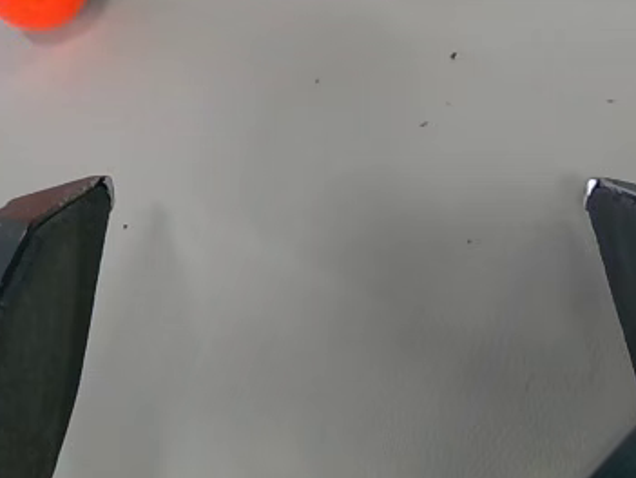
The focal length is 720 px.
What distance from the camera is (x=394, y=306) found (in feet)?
0.372

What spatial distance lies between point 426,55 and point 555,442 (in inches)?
2.59

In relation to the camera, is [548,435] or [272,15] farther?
[272,15]

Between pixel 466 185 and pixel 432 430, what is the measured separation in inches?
1.50

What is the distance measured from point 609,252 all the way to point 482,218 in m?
0.019

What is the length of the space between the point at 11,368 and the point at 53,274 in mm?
14

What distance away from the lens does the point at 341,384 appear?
0.112 m

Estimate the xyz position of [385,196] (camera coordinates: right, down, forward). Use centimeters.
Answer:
(1.1, -0.7, 11.9)

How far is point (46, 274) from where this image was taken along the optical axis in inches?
3.04

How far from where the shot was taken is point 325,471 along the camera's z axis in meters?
0.110

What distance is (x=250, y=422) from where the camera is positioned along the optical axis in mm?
113

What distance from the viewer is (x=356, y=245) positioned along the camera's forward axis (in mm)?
117

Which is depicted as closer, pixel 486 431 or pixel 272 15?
pixel 486 431

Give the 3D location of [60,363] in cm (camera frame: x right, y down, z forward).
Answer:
(-2.9, 1.4, 8.2)

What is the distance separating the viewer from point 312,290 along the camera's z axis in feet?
0.383

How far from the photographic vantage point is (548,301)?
4.28 inches

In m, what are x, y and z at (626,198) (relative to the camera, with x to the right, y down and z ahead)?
(0.039, -0.005, 0.091)

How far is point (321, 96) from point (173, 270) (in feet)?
0.131

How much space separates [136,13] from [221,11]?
0.063 feet

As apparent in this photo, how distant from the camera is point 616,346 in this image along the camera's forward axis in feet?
0.347
